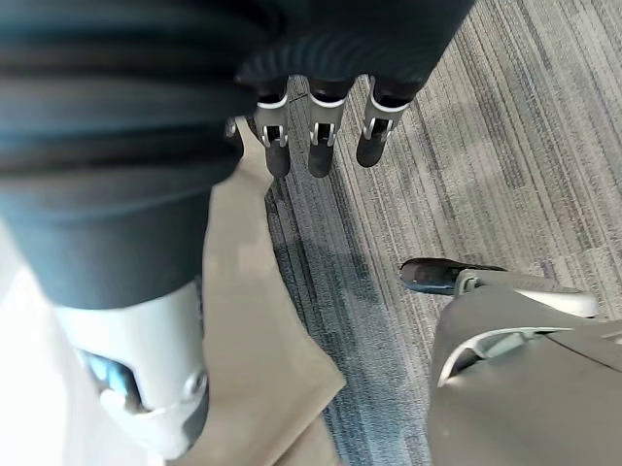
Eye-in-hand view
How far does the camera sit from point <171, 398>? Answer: 0.067 m
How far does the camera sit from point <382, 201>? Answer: 0.628 m
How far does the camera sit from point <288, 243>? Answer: 0.688 m
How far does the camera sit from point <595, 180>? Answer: 0.536 m
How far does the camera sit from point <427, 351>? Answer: 0.605 m
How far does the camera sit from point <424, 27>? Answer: 0.062 m
